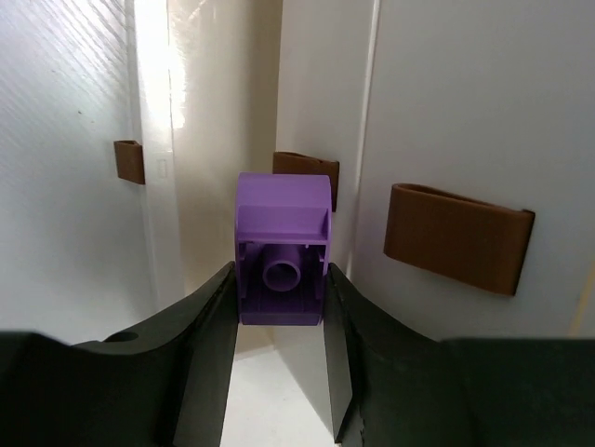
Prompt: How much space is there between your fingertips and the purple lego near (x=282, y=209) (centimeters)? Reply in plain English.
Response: Distance from the claw tips to the purple lego near (x=282, y=209) is estimated at 3.6 centimeters.

